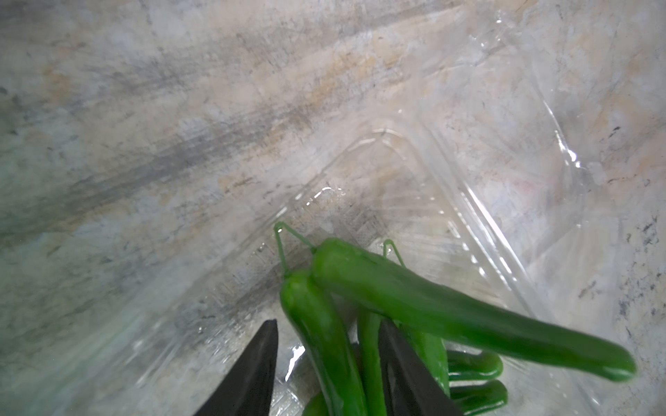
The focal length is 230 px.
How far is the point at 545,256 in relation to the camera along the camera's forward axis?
0.164 meters

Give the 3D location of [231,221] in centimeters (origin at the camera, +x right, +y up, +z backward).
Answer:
(-4.8, -0.8, -11.3)

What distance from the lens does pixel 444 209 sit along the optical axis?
143mm

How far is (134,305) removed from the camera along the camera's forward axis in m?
0.104

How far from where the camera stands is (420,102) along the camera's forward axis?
0.138 meters

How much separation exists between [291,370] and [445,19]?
20.8 centimetres

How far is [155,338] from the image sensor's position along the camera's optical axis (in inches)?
4.18

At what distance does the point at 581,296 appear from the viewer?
17.3 centimetres

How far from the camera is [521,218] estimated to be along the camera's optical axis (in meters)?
0.158

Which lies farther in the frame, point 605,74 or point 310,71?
point 605,74

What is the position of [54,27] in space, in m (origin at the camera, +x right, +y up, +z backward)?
(-0.113, 0.067, -0.095)

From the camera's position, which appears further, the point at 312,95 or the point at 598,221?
the point at 598,221

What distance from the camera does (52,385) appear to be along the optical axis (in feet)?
0.319

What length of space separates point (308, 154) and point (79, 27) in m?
0.107

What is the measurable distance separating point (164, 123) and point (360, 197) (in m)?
0.100

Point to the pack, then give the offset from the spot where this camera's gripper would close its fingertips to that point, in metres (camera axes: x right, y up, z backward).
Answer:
(504,223), offset (0.116, 0.038, -0.060)

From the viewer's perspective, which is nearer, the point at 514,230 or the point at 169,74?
the point at 169,74

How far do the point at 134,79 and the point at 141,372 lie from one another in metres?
0.122
